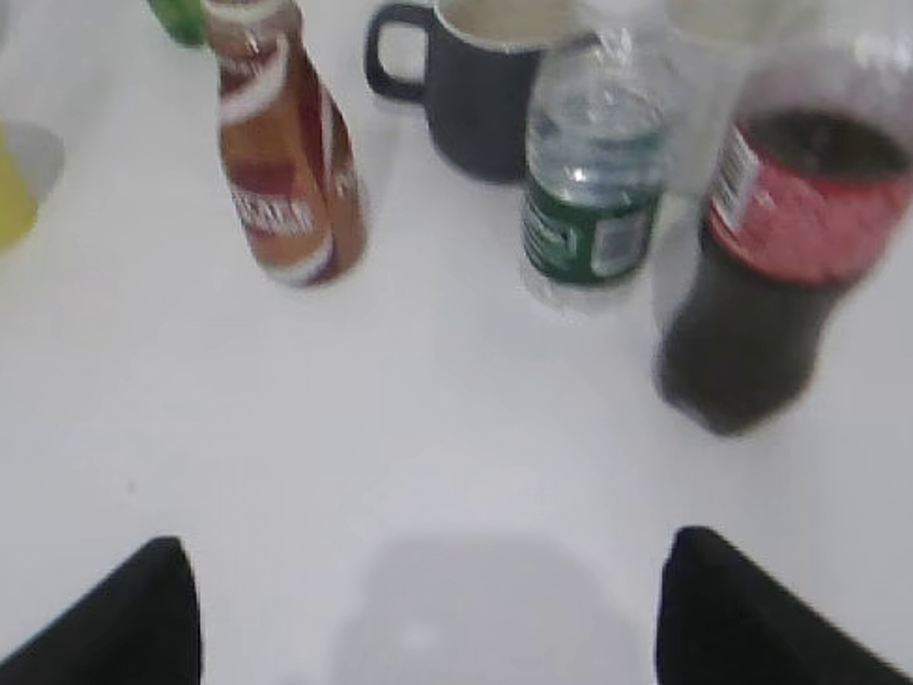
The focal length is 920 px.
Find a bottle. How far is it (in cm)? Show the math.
Location: (816, 118)
Edge pixels: (724, 148), (887, 243)
Size in pixels = √((887 - 724)² + (243 - 148)²) = 189 px
Actual size ≈ 6.1 cm
Depth = focal length · actual size / size in pixels = 920 · 6.1 / 189 = 29.7 cm
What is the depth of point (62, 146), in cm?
54.4
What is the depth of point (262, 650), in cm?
38.0
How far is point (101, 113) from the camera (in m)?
0.557
